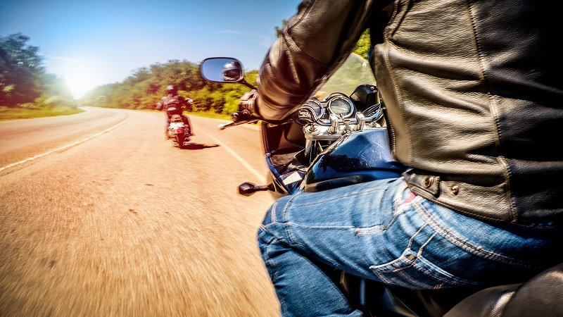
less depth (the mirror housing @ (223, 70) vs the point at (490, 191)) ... the point at (490, 191)
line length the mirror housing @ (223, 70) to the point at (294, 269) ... 69.7 cm
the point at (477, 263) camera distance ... 55.9 cm
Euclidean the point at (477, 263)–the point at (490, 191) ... 13.1 cm
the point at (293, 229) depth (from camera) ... 72.2 cm
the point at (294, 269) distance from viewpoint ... 74.5 cm
